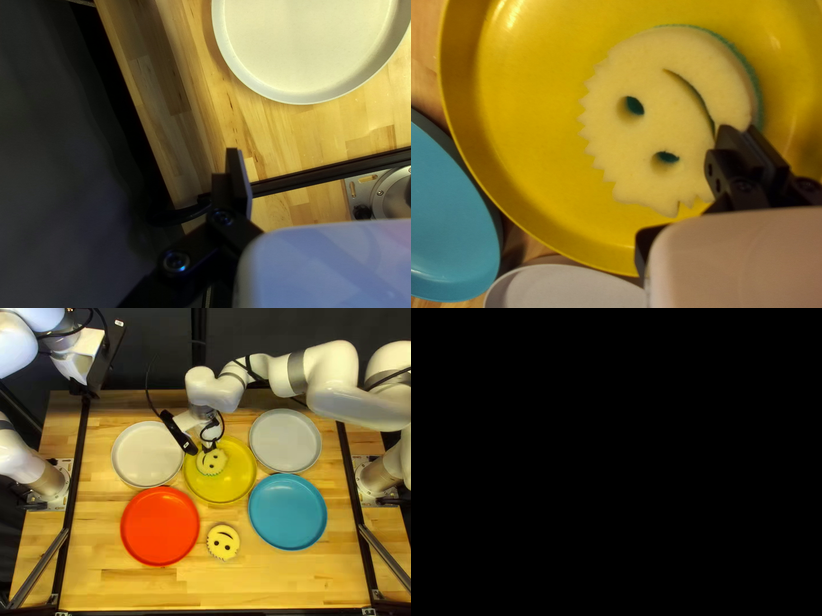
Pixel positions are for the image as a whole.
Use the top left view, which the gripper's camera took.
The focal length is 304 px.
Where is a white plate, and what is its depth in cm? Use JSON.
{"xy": [305, 45], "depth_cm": 41.6}
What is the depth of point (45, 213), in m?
0.394
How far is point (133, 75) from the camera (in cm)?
45.6
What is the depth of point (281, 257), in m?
0.071
